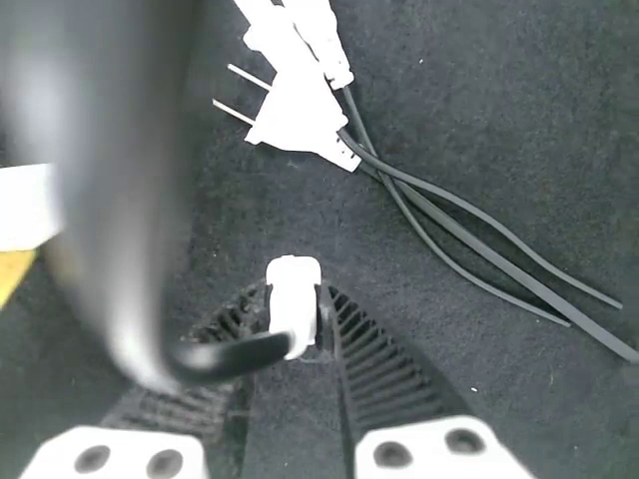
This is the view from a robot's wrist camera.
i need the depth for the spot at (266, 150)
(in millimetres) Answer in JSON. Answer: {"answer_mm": 161}
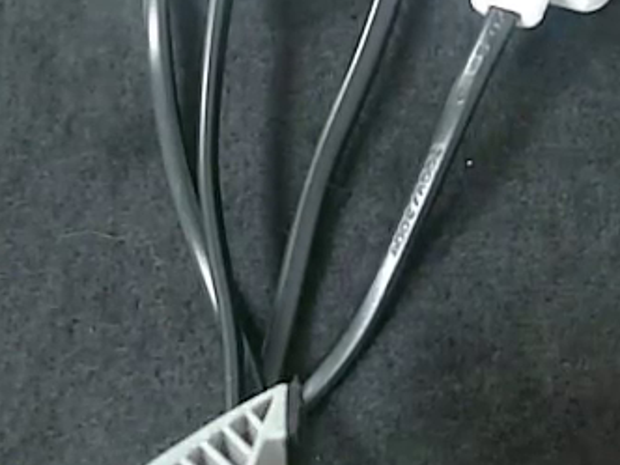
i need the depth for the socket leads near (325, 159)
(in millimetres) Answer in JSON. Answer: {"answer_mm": 159}
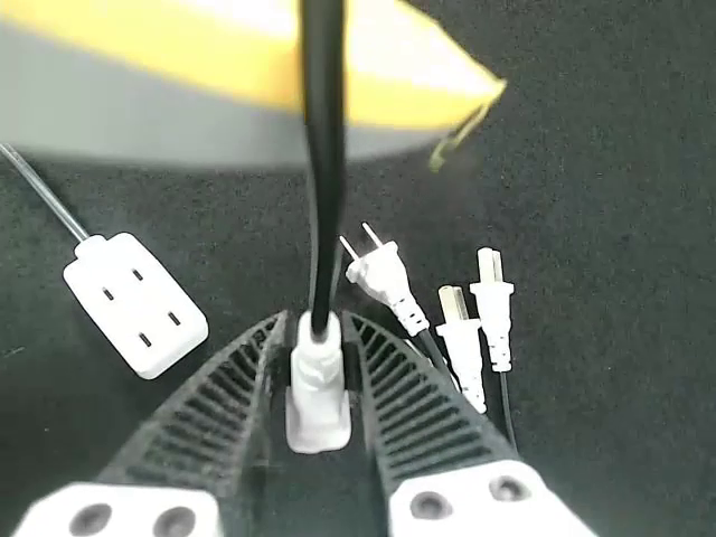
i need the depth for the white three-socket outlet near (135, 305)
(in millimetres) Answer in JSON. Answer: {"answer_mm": 184}
